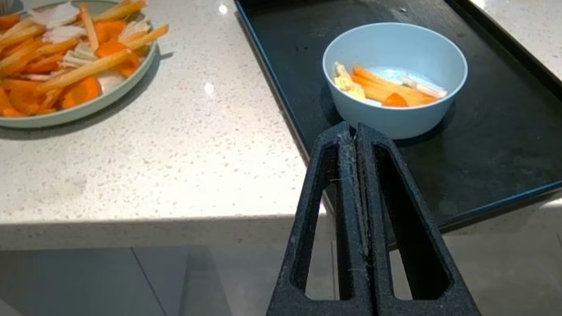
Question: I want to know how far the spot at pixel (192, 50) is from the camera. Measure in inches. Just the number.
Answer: 21.7

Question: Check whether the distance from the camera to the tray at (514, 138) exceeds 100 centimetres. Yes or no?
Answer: no

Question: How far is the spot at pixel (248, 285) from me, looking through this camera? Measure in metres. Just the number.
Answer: 1.243

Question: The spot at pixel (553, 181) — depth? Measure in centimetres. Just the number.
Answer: 39.6

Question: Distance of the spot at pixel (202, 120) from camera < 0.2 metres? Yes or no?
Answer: no

